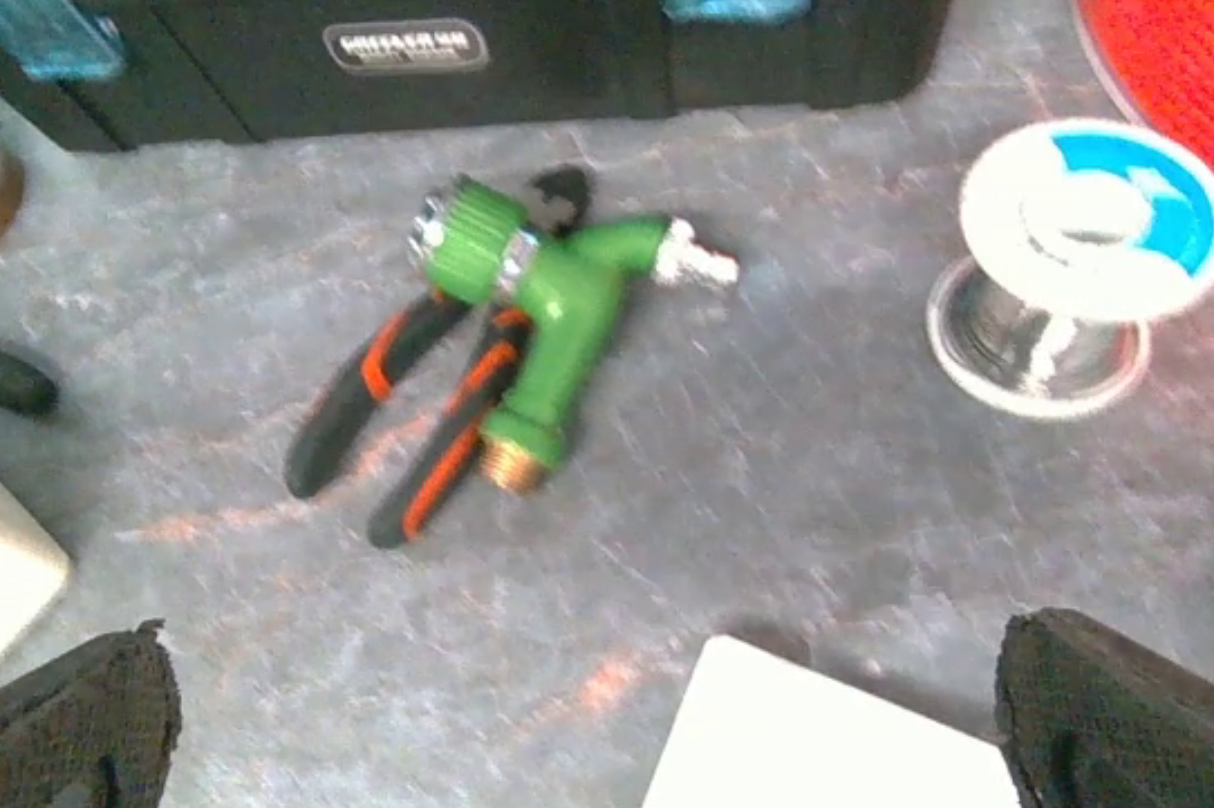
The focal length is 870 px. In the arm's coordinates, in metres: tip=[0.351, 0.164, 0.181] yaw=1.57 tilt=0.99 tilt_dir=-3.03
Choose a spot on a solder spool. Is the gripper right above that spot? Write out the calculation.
Solder spool: pixel (1100, 227)
Going straight down, the gripper lands at: (673, 783)
Gap right in the picture ~ 0.124 m
Gap up in the picture ~ 0.126 m
Picture right, in the arm's axes = (cos(yaw), sin(yaw)) = (cos(1.57), sin(1.57)) = (0.001, 1.000)
Picture up, in the arm's axes = (-sin(yaw), cos(yaw)) = (-1.000, 0.001)
Move = gap right * picture right + gap up * picture up = 0.124 * (0.001, 1.000) + 0.126 * (-1.000, 0.001) = (-0.126, 0.124) m
Target = tip + move = (0.351, 0.164) + (-0.126, 0.124) = (0.225, 0.288) m
Length of the move = sqrt((-0.126)**2 + 0.124**2) = 0.177 m
Lined up (within 0.02 m)? 0.177 >= 0.02, so no
